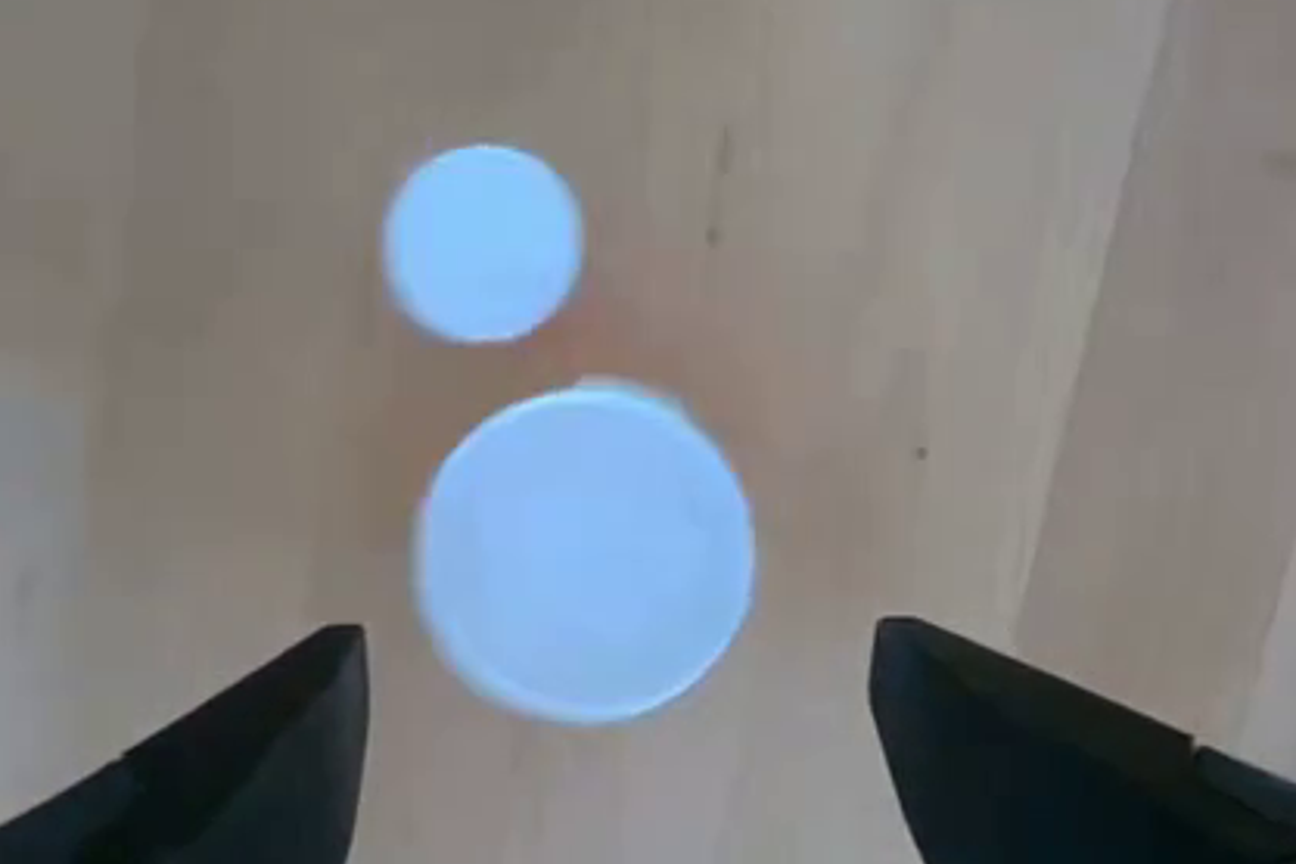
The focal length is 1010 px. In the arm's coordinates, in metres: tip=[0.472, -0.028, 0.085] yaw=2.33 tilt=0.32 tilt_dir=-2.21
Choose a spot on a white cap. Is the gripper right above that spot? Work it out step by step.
White cap: pixel (582, 551)
Spot straight below the gripper: (615, 629)
Error right in the image ≈ -0.005 m
Error up in the image ≈ 0.011 m
Image right, in the arm's axes = (cos(yaw), sin(yaw)) = (cos(2.33), sin(2.33)) = (-0.688, 0.725)
Image up, in the arm's axes = (-sin(yaw), cos(yaw)) = (-0.725, -0.688)
Move = error right × image right + error up × image up = -0.005 × (-0.688, 0.725) + 0.011 × (-0.725, -0.688) = (-0.005, -0.011) m
Target = tip + move = (0.472, -0.028) + (-0.005, -0.011) = (0.467, -0.039) m
Distance to move = √((-0.005)² + (-0.011)²) = 0.012 m
Lined up (within 0.02 m)? 0.012 < 0.02, so yes
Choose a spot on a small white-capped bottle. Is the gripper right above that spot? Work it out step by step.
Small white-capped bottle: pixel (483, 243)
Spot straight below the gripper: (615, 629)
Error right in the image ≈ -0.018 m
Error up in the image ≈ 0.053 m
Image right, in the arm's axes = (cos(yaw), sin(yaw)) = (cos(2.33), sin(2.33)) = (-0.688, 0.725)
Image up, in the arm's axes = (-sin(yaw), cos(yaw)) = (-0.725, -0.688)
Move = error right × image right + error up × image up = -0.018 × (-0.688, 0.725) + 0.053 × (-0.725, -0.688) = (-0.026, -0.050) m
Target = tip + move = (0.472, -0.028) + (-0.026, -0.050) = (0.446, -0.078) m
Distance to move = √((-0.026)² + (-0.050)²) = 0.056 m
Lined up (within 0.02 m)? 0.056 ≥ 0.02, so no
